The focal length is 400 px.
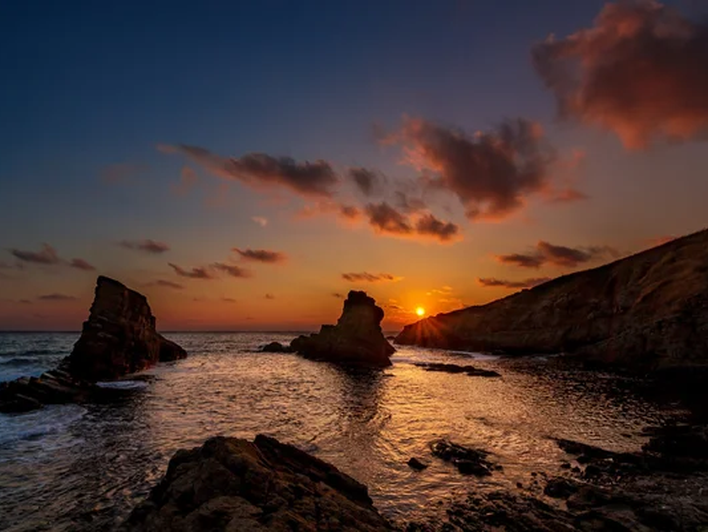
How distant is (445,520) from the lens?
38.8 ft

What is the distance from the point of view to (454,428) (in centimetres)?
2321

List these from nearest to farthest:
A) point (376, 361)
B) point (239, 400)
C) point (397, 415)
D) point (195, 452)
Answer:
point (195, 452)
point (397, 415)
point (239, 400)
point (376, 361)

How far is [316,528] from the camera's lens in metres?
7.86

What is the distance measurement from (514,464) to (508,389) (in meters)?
23.4

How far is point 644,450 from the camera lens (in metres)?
18.6

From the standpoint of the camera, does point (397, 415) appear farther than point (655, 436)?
Yes

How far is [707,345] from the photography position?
143ft

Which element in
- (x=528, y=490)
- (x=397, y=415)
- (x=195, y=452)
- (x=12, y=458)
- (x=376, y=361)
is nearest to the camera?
(x=195, y=452)

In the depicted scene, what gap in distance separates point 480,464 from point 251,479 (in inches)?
444

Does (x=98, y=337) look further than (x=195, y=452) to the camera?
Yes

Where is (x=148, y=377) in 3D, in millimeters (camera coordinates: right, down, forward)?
(-23958, 12925, 45427)

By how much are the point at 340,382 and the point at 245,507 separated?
36.7 metres

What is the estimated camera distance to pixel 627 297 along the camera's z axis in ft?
220

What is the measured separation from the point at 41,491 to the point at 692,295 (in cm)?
6166

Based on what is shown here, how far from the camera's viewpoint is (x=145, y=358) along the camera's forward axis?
5442 cm

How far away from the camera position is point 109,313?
45.3m

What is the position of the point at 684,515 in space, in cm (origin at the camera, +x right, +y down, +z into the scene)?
(917, 694, 1138)

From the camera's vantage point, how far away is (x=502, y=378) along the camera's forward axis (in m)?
47.1

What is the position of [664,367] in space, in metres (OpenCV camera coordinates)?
(34.48, 11.36, 45.48)

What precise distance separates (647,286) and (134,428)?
68.4 meters

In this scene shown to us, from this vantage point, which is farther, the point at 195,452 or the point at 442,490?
the point at 442,490

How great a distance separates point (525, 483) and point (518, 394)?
2251 cm
